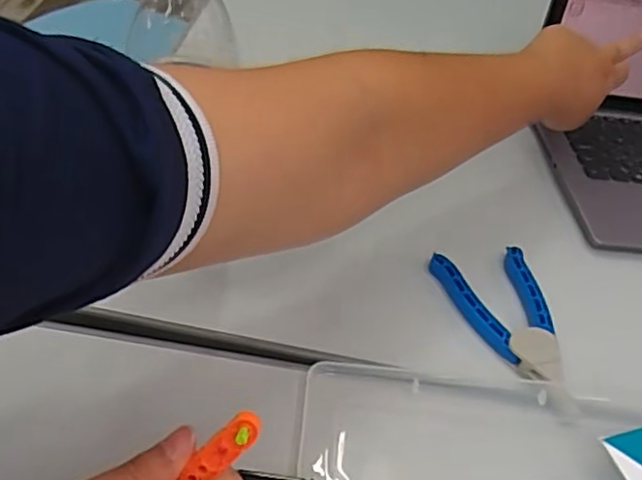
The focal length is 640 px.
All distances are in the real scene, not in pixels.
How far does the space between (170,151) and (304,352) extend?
0.662 ft

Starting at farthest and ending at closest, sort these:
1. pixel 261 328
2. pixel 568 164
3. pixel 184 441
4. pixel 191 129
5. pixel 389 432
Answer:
1. pixel 568 164
2. pixel 261 328
3. pixel 389 432
4. pixel 184 441
5. pixel 191 129

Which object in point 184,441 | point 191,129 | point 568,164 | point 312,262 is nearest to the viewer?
point 191,129

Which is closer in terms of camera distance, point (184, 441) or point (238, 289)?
point (184, 441)

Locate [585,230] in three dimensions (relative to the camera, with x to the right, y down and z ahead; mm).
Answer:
(200, -8, 485)

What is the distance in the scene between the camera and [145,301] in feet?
1.263

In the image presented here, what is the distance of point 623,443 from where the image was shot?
34.0 centimetres

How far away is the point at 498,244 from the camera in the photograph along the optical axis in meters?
0.463

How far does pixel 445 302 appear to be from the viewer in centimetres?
42.1

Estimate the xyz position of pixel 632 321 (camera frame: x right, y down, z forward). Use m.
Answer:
(0.222, 0.057, 0.461)

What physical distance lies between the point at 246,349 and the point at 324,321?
52 millimetres

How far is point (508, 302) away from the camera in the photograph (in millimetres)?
443

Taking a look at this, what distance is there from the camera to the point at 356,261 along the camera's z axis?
17.40 inches

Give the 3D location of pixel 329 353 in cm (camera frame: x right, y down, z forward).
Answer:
(0.4, 6.7, 38.4)

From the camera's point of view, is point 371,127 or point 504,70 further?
point 504,70

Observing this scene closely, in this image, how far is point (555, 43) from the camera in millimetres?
461

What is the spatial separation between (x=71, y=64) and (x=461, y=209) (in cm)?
34.3

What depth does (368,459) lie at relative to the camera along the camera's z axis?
13.48 inches

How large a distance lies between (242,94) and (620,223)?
350mm

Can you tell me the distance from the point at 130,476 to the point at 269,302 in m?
0.158

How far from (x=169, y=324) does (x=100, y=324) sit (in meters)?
0.041

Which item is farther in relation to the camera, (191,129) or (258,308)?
(258,308)

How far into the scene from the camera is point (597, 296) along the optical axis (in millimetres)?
467
